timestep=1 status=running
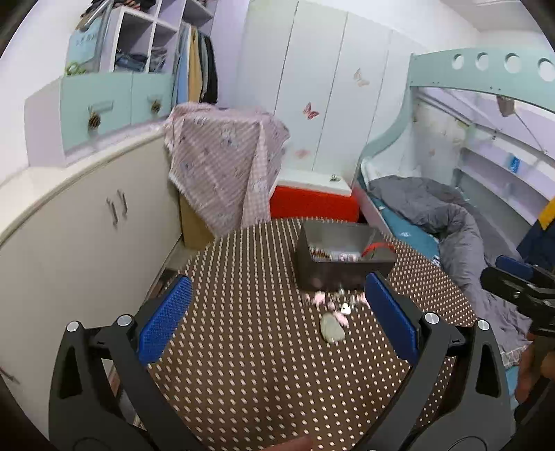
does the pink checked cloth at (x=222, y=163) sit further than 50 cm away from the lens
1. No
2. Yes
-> 2
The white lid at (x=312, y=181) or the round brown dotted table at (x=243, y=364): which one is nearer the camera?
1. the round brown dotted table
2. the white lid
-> 1
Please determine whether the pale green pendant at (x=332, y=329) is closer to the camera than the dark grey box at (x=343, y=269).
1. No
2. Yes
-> 2
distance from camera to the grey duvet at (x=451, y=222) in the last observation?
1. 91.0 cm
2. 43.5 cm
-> 1
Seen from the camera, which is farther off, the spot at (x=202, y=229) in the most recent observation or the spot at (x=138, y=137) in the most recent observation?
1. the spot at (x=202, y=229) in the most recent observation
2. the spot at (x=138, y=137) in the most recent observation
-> 1
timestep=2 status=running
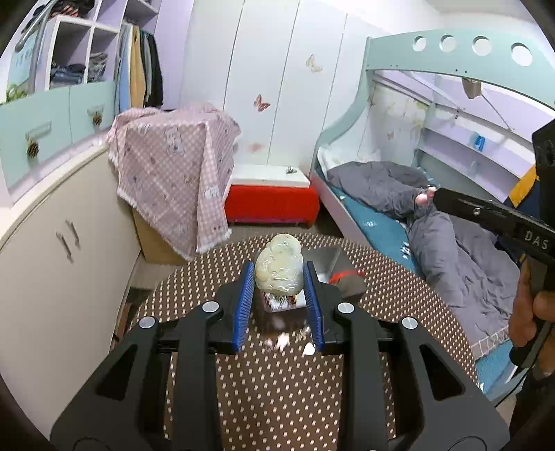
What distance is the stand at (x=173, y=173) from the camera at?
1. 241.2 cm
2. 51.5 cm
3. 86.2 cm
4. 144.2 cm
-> 3
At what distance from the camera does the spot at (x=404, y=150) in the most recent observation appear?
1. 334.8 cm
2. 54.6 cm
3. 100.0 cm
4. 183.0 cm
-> 4
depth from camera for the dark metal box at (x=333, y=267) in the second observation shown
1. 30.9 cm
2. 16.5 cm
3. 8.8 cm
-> 1
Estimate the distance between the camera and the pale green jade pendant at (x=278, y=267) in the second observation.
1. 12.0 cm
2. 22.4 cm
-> 1
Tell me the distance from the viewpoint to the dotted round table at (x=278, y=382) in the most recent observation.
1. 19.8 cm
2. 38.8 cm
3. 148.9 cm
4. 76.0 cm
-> 1
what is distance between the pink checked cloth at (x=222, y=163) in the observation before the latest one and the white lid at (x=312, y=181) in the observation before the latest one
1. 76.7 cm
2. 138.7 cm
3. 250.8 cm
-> 1
